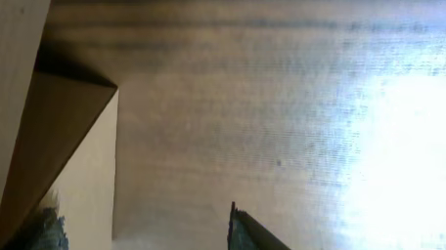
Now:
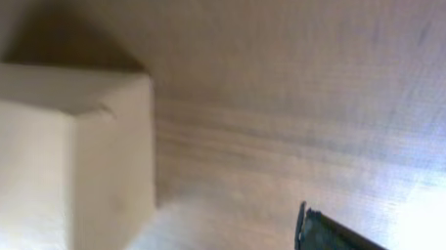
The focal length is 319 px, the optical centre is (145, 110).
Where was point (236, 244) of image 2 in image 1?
[146, 190]
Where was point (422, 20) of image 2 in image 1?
out of view
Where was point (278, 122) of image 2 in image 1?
out of view
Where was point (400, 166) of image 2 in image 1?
out of view
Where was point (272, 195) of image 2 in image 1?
[181, 108]
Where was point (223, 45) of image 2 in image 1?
out of view
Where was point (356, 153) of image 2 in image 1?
out of view
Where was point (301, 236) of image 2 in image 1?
on the gripper
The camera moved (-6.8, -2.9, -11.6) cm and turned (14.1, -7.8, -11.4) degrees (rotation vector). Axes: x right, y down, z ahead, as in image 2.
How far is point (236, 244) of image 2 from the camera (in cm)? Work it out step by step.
Match in image 1: (146, 190)
Lens distortion: small
Without the rotation = (146, 190) rotated by (-14.1, 7.8, 11.4) degrees = (166, 284)
Shift in x = 166 − 236 = -70 px
Pixels from centre = 166 − 145 = 21 px
Depth = (focal length × move right − pixels from centre × move ahead) / shift = (319 × (-6.8) − 21 × (-11.6)) / (-70) = (-2169.2 − (-243.6)) / (-70) = -1925.6 / (-70) = 27.5 cm
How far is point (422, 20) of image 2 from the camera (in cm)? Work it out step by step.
Match in image 1: out of view, so can't triangulate
Depth ≈ 17.5 cm
